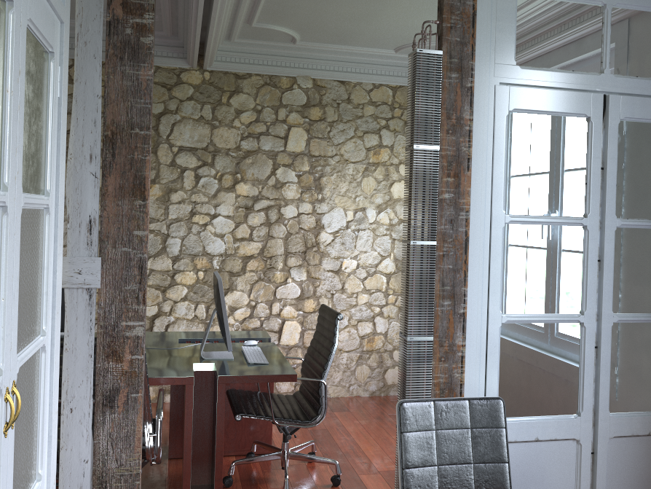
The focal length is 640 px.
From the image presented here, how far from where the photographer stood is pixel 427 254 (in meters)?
2.68

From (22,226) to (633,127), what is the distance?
2547 mm

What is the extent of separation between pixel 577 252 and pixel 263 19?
2.89m

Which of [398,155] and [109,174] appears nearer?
[109,174]

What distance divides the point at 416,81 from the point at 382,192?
3088mm

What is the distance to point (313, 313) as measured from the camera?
5.65m

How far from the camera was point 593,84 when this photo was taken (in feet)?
9.30

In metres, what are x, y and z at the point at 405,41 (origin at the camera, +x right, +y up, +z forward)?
(0.64, 1.62, 5.10)

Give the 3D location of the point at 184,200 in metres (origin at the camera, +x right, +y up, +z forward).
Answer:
(-1.17, 0.36, 5.36)

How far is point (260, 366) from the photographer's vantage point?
3.64 meters

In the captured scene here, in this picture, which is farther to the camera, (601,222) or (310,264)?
(310,264)

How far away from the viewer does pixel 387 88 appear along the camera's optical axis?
5.70m

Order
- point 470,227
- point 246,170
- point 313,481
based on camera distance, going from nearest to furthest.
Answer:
point 470,227
point 313,481
point 246,170

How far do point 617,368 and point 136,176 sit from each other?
226 cm

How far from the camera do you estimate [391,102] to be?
18.8 ft

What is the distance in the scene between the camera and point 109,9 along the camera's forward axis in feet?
8.06

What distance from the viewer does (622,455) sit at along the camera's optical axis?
2971 millimetres

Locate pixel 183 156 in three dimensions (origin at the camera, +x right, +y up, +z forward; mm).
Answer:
(-1177, 733, 5339)

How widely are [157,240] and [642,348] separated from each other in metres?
3.73

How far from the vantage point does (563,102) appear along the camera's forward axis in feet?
9.21

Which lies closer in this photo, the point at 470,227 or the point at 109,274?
the point at 109,274

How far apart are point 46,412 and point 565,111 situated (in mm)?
2361

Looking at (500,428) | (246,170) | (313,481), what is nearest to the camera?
(500,428)
